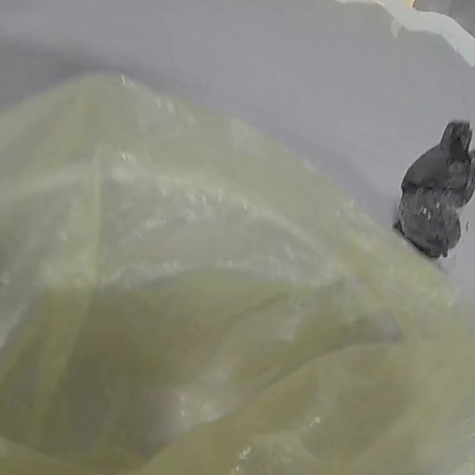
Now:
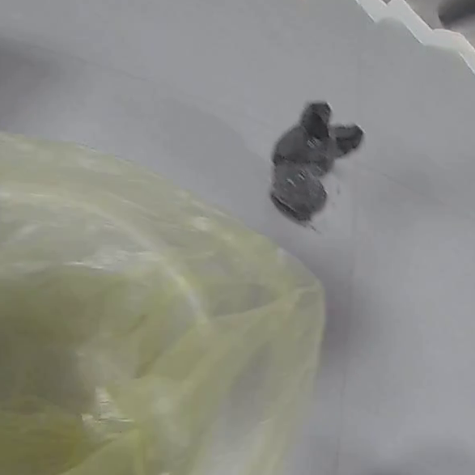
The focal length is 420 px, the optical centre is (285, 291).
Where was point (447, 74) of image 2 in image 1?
out of view
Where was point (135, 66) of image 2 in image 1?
[241, 95]
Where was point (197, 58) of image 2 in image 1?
[304, 91]
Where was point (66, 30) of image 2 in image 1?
[168, 58]
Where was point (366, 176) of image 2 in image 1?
out of view
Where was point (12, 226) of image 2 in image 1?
[132, 217]
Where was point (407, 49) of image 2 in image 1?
out of view
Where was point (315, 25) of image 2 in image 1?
[416, 64]
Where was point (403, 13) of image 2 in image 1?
out of view
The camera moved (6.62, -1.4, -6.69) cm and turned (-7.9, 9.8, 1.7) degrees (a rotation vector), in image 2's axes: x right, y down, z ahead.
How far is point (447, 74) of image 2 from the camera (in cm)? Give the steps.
Same point in image 1: out of view, so can't triangulate
Depth by eye ~ 103.9 cm
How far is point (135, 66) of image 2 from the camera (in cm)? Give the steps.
Same point in image 1: (241, 95)
Lens distortion: too large to triangulate
Depth by eye ~ 61.2 cm
